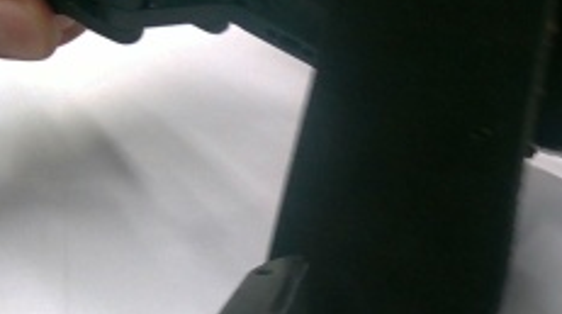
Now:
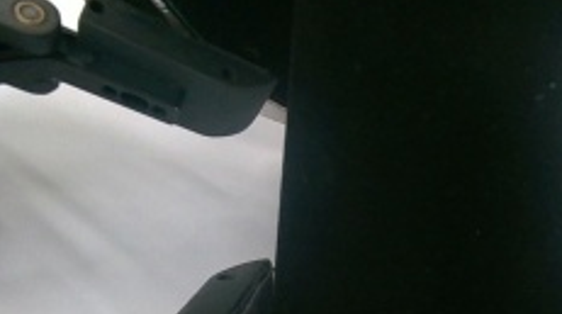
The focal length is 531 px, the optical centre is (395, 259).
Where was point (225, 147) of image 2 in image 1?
hidden
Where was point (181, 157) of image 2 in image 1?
hidden
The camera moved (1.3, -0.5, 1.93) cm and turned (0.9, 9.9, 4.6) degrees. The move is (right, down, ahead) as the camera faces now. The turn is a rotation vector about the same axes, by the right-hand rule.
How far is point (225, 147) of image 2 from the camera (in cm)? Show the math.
Match in image 1: hidden, so can't triangulate
Depth by eye: about 17.8 cm
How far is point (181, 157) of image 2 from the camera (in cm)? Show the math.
Match in image 1: hidden, so can't triangulate
Depth by eye: about 17.6 cm
